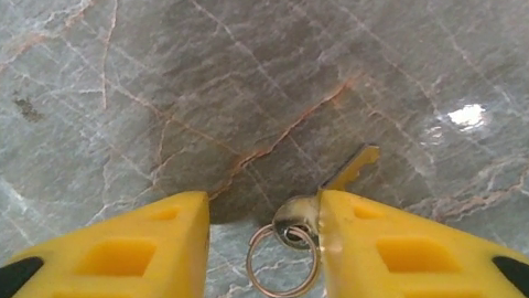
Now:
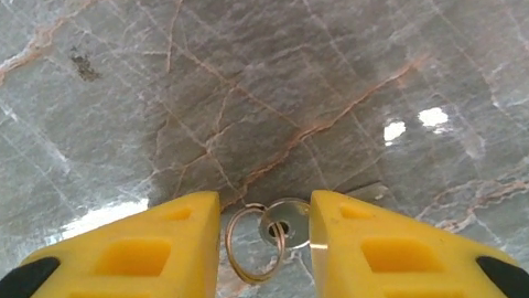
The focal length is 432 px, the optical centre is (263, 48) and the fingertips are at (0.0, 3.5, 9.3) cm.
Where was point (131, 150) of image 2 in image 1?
[81, 186]
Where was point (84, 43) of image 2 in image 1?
[24, 86]
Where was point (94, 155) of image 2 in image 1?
[47, 192]
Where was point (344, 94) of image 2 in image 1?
[279, 118]
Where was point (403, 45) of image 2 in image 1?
[333, 65]
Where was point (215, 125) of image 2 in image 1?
[157, 157]
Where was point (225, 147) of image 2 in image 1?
[169, 178]
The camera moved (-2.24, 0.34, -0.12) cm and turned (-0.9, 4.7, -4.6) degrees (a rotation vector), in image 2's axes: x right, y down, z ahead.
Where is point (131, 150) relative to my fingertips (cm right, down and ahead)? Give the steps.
Match in image 1: (81, 186)
Lens distortion: small
With the camera's turn undone = (81, 186) rotated by (0.9, -4.7, 4.6) degrees = (28, 167)
Shift in x = 28 - 131 = -103 px
Pixels from centre = 28 - 263 = -235 px
Depth = (focal length * move right - pixels from centre * move ahead) / shift = (432 * (-2.24) - (-235) * (-0.12)) / (-103) = (-967.68 - 28.2) / (-103) = -995.88 / (-103) = 9.7 cm
Right of the camera = (x - centre x) * depth / focal length = (131 - 263) * 9.7 / 432 = -3.0 cm
Down from the camera = (y - centre y) * depth / focal length = (150 - 48) * 9.7 / 432 = 2.3 cm
From the fingertips = (right, down, depth) - fingertips = (-3.0, 2.3, 9.7) - (0.0, 3.5, 9.3) = (-3.0, -1.2, 0.4) cm
Would the fingertips close on that exact spot? maybe
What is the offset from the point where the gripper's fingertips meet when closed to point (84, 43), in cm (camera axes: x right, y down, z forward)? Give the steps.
Match in image 1: (24, 86)
Lens distortion: small
With the camera's turn undone = (24, 86) rotated by (0.9, -4.7, 4.6) degrees = (-26, 59)
Shift in x = -26 - 84 = -110 px
Pixels from centre = -26 - 263 = -289 px
Depth = (focal length * move right - pixels from centre * move ahead) / shift = (432 * (-2.24) - (-289) * (-0.12)) / (-110) = (-967.68 - 34.68) / (-110) = -1002.36 / (-110) = 9.1 cm
Right of the camera = (x - centre x) * depth / focal length = (84 - 263) * 9.1 / 432 = -3.8 cm
Down from the camera = (y - centre y) * depth / focal length = (43 - 48) * 9.1 / 432 = -0.1 cm
From the fingertips = (right, down, depth) - fingertips = (-3.8, -0.1, 9.1) - (0.0, 3.5, 9.3) = (-3.8, -3.6, -0.2) cm
Would the fingertips close on that exact spot? no
